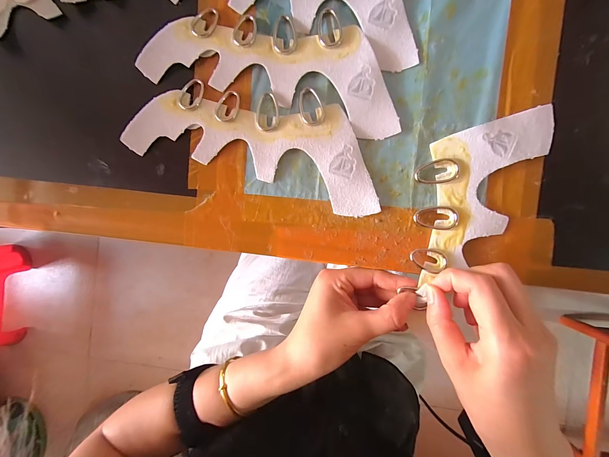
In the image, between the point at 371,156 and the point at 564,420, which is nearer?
the point at 371,156

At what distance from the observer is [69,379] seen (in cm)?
101.1

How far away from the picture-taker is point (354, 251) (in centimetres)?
22.4

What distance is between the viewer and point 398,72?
0.711ft

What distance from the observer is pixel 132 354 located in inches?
40.48

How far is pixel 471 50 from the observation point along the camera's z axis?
0.700ft

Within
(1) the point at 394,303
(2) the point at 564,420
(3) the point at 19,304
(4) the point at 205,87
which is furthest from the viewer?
(3) the point at 19,304

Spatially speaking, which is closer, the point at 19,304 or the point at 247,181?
the point at 247,181

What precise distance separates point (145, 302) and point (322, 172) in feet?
3.668

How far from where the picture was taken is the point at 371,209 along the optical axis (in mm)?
219

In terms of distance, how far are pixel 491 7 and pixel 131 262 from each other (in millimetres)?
1237

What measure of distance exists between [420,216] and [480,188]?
0.053 m

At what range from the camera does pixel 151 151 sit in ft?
0.764

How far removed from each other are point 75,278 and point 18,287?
224mm

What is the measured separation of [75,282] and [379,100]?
4.273 feet

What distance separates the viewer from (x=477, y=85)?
21.4 centimetres

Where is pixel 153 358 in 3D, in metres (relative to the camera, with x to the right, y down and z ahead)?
(-0.594, 0.510, 1.027)

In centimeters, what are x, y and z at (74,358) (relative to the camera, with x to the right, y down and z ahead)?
(-89.7, 50.7, 101.5)

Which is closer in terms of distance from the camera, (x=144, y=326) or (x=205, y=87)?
(x=205, y=87)

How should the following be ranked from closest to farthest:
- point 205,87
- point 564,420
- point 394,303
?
point 394,303 < point 205,87 < point 564,420

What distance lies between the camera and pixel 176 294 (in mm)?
1085

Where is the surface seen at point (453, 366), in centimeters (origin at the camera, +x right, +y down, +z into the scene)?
(10.5, 9.7, 18.4)
